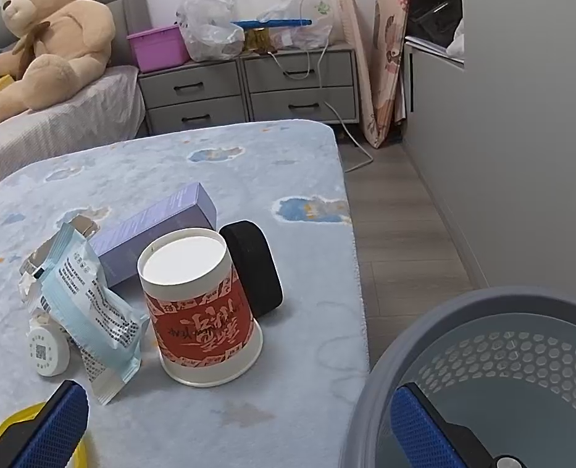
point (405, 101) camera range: 1.48 m
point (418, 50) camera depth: 1.20 m
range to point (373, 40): 1.64 m
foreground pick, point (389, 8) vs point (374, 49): point (389, 8)
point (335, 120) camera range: 1.60 m
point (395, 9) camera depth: 1.35 m
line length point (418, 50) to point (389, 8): 0.38 m
